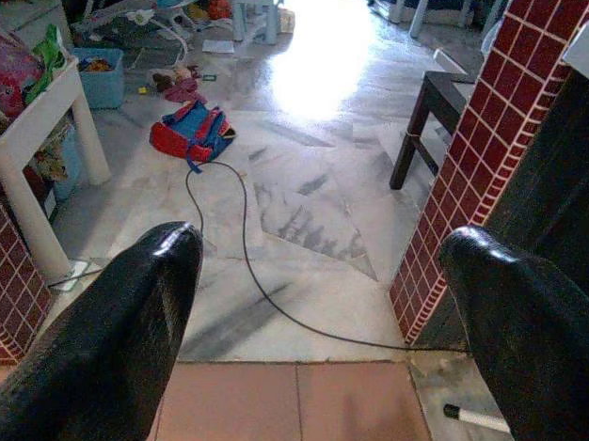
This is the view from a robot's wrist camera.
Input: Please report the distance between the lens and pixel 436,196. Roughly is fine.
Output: 78 cm
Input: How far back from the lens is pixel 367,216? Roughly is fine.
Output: 126 cm
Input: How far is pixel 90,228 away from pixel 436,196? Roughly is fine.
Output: 94 cm
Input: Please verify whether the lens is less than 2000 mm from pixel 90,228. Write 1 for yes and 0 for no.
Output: 1
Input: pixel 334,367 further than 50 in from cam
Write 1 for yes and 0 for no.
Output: 0
